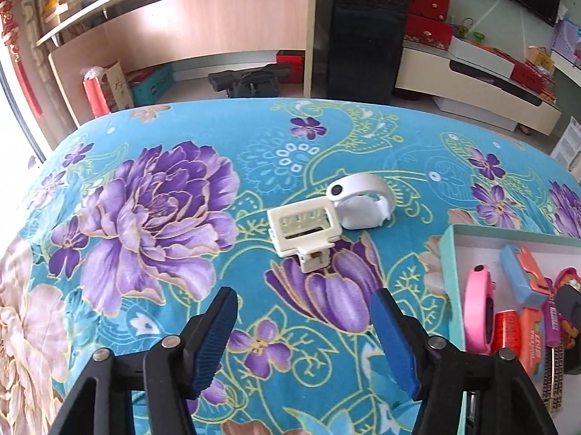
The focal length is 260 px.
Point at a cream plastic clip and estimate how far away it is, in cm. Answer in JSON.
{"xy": [305, 229], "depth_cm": 19.0}
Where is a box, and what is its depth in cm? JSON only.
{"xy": [147, 83], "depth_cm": 109.3}
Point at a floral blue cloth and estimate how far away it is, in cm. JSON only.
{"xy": [145, 213], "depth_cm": 22.0}
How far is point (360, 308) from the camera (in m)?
0.179
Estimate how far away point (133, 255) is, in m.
0.193
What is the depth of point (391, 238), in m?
0.215
